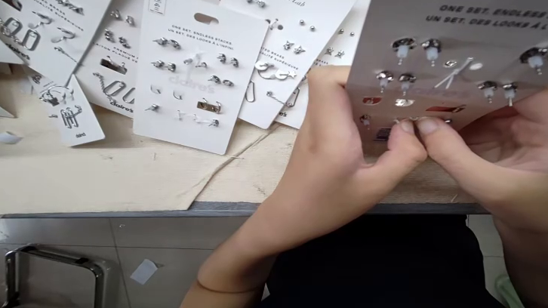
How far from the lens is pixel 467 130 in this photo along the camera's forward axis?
4.96 inches

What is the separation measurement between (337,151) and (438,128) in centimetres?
5.6

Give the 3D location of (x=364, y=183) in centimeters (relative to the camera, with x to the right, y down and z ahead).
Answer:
(4.5, 2.0, 11.5)

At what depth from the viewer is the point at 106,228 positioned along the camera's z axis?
1.407 metres

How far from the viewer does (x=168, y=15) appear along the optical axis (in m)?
0.145

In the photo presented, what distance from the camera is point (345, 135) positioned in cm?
9.8

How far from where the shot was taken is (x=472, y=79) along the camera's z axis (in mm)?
71

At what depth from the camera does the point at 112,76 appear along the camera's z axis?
0.188 meters

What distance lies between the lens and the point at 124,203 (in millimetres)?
257

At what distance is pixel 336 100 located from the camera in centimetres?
9.2

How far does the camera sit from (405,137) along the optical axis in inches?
4.29

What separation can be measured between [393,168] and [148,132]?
183 mm

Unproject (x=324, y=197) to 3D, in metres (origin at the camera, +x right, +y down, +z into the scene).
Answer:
(0.025, 0.028, 0.117)

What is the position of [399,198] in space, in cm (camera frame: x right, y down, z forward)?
(10.3, 4.9, 18.4)
